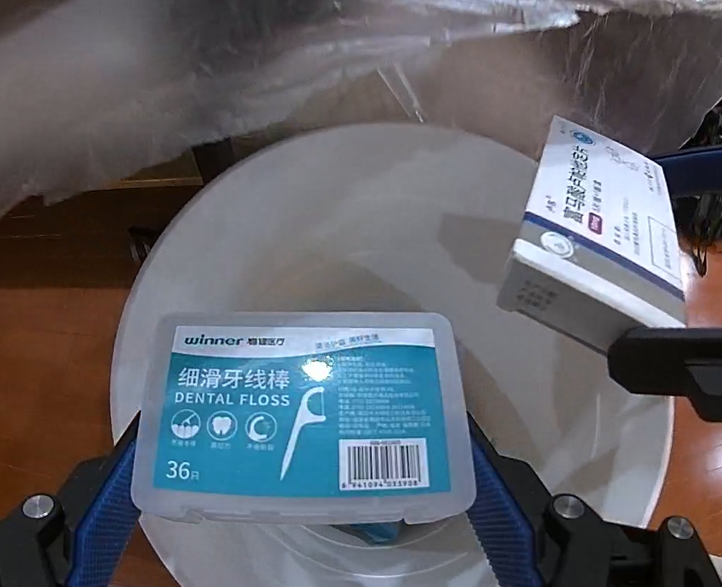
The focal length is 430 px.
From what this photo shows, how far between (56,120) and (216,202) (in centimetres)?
13.2

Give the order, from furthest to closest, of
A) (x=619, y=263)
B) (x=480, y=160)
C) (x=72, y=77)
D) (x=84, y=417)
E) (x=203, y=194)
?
(x=84, y=417)
(x=480, y=160)
(x=203, y=194)
(x=619, y=263)
(x=72, y=77)

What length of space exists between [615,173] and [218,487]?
13.5 cm

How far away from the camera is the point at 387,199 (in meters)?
0.245

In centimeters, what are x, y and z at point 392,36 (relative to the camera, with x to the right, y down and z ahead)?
(0.9, -5.8, 8.6)

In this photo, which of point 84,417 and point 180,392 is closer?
point 180,392

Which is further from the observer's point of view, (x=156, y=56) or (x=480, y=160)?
(x=480, y=160)

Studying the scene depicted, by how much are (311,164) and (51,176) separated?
157mm

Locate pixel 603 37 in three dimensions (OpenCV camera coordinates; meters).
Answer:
(0.207, -0.209, 0.270)

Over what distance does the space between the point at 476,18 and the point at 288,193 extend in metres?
0.143

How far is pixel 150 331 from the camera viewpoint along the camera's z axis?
0.166 meters

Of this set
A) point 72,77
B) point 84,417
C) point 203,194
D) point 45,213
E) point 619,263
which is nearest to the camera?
point 72,77

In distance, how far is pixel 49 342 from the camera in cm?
79.4

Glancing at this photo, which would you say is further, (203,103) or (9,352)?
(9,352)

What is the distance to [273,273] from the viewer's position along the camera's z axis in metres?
0.242

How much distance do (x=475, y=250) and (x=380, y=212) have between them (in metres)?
0.063

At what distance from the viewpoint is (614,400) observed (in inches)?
8.24

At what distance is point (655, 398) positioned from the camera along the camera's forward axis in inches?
7.24

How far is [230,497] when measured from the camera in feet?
0.264

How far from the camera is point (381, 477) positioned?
8.7 centimetres

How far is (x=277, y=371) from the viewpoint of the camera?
0.096 meters

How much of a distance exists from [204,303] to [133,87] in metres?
0.144

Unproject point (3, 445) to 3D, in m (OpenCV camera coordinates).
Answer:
(-0.796, 0.342, 0.683)
